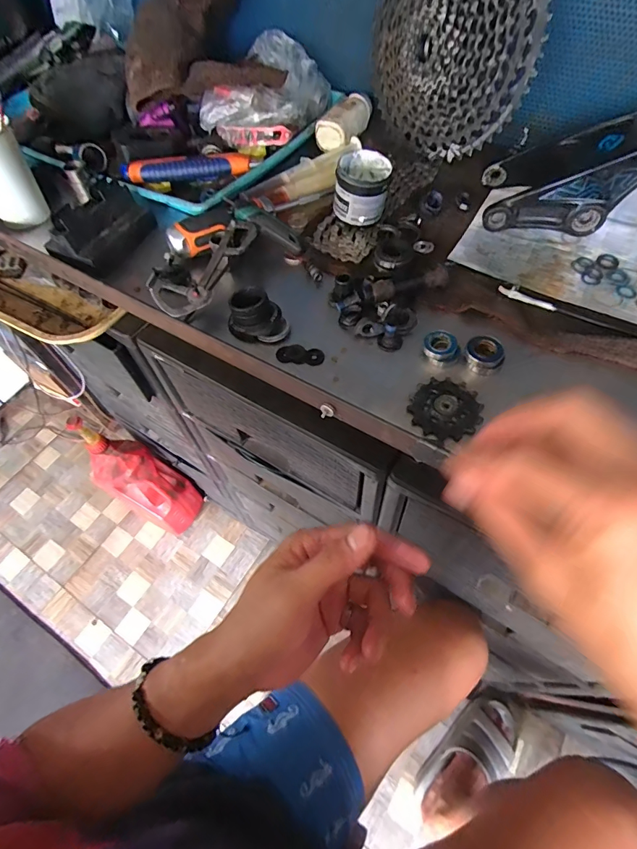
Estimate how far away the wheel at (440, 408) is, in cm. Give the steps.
Opposite edges: (406, 409), (483, 409)
True size parallel to the image plane: about 5.9 cm
Size in pixels = 483 - 406 = 77 px
Focal length: about 420 px
Distance = focal length * true size / size in pixels = 420 * 5.9 / 77 = 32.2 cm
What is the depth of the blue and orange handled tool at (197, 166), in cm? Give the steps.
Opposite edges: (121, 173), (257, 164)
True size parallel to the image plane: about 15.6 cm
Size in pixels = sqrt((257 - 121)^2 + (173 - 164)^2) = 136 px
Distance = focal length * true size / size in pixels = 420 * 15.6 / 136 = 48.2 cm
